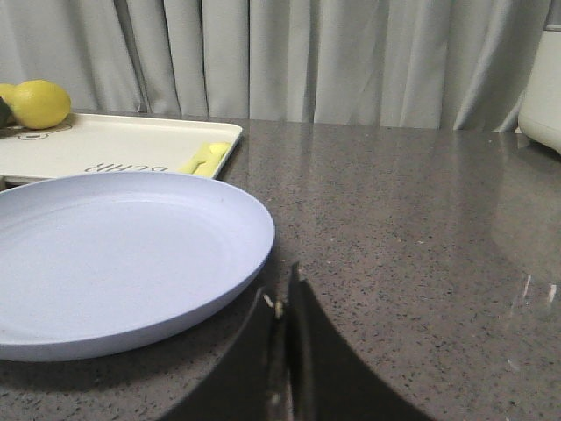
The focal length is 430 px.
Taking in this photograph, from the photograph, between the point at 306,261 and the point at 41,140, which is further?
the point at 41,140

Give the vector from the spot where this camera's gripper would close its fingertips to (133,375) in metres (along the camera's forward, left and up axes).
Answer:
(0.098, 0.074, -0.055)

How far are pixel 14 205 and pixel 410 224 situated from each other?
328 mm

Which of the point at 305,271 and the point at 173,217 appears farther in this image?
the point at 173,217

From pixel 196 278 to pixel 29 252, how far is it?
0.415 ft

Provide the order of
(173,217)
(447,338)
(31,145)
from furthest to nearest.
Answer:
(31,145), (173,217), (447,338)

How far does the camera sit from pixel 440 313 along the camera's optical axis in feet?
0.885

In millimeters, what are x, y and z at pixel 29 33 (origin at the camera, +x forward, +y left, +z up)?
(714, 407, 273)

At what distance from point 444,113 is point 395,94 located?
0.092m

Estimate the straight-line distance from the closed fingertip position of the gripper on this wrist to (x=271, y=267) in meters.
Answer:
0.196

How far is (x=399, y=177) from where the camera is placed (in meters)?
0.503

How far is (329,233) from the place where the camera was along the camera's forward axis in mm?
364

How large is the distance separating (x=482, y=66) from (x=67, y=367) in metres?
0.684

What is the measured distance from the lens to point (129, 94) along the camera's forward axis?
74.4 cm

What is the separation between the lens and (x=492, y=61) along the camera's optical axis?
0.668m

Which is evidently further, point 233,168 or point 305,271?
point 233,168

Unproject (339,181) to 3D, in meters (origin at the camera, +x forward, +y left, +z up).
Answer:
(0.485, -0.070, 0.022)

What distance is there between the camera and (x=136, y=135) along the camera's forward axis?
60.7 cm

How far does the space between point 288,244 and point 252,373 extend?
0.272 meters

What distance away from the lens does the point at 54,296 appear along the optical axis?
26.7cm

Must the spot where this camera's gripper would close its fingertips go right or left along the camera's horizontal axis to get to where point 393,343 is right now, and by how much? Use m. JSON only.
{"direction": "right", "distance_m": 0.062}

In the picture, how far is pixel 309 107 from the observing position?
75.1cm

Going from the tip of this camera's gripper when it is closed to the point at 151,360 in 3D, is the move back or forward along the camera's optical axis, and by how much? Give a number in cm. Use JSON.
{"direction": "forward", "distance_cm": 10.7}

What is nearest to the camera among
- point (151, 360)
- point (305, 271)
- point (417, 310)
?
point (151, 360)

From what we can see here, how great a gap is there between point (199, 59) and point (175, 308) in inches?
22.07

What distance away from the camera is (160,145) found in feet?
1.866

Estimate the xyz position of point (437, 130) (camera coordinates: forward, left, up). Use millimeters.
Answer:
(734, -271, 118)
